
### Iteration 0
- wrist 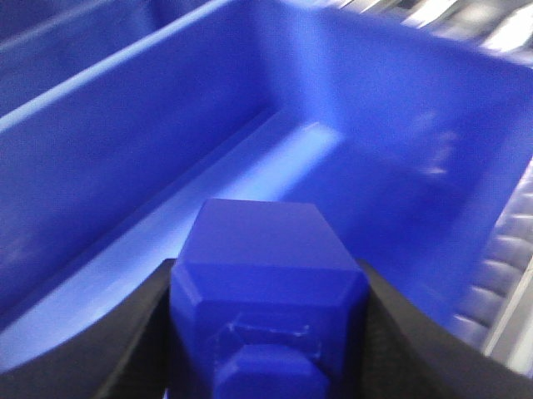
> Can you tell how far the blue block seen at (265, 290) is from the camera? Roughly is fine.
Approximately 9 centimetres
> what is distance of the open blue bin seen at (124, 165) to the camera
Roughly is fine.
Approximately 42 centimetres
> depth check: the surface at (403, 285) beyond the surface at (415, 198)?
No
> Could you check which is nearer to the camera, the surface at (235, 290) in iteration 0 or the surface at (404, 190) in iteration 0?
The surface at (235, 290) in iteration 0
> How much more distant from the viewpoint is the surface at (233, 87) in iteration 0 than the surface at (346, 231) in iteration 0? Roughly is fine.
Approximately 6 centimetres

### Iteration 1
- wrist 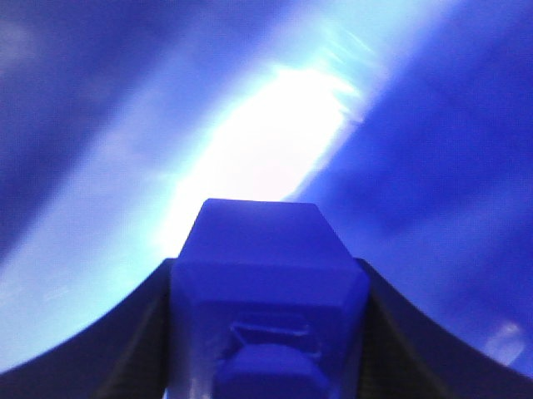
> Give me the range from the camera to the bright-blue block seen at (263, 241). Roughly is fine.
Approximately 11 centimetres
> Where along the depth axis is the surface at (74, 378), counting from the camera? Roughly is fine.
Approximately 6 centimetres
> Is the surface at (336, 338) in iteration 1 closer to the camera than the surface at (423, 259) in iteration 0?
Yes
